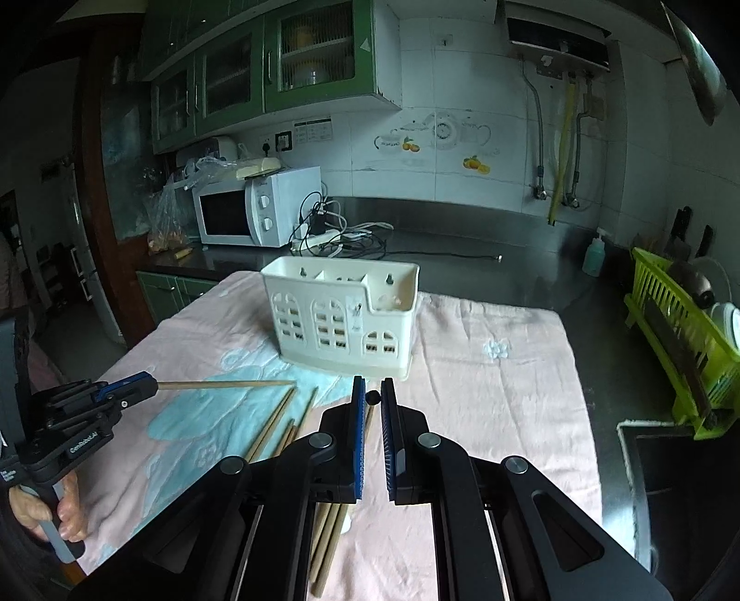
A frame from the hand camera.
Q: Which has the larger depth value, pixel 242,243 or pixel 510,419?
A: Pixel 242,243, by depth.
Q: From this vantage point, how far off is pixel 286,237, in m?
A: Looks like 0.886 meters.
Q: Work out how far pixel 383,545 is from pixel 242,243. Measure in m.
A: Best guess: 0.983 meters.
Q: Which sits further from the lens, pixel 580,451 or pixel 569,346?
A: Looks like pixel 569,346.
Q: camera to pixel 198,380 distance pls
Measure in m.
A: Roughly 0.371 meters.
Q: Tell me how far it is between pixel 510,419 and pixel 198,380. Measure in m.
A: Somewhere around 0.441 meters.
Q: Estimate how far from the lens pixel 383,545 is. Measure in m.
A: The camera is 0.193 meters from pixel 383,545.
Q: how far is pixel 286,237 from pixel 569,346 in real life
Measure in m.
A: My estimate is 0.845 meters.
